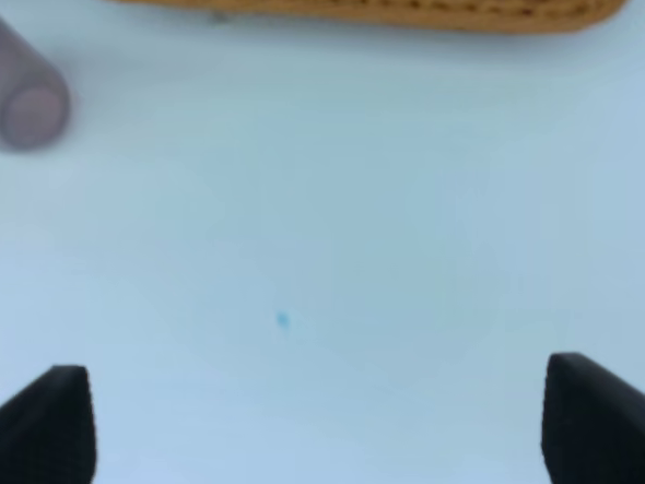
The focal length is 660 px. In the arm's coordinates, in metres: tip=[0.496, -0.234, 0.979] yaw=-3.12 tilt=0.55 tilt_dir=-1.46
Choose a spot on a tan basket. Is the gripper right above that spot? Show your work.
Tan basket: pixel (534, 3)
Where the gripper would land: (327, 352)
Error right in the image ≈ 0.108 m
Error up in the image ≈ 0.176 m
Image right, in the arm's axes = (cos(yaw), sin(yaw)) = (cos(-3.12), sin(-3.12)) = (-1.000, -0.022)
Image up, in the arm's axes = (-sin(yaw), cos(yaw)) = (0.022, -1.000)
Move = error right × image right + error up × image up = 0.108 × (-1.000, -0.022) + 0.176 × (0.022, -1.000) = (-0.104, -0.178) m
Goal = tip + move = (0.496, -0.234) + (-0.104, -0.178) = (0.392, -0.412) m
Distance to move = √((-0.104)² + (-0.178)²) = 0.206 m
Lined up (within 0.02 m)? 0.206 ≥ 0.02, so no
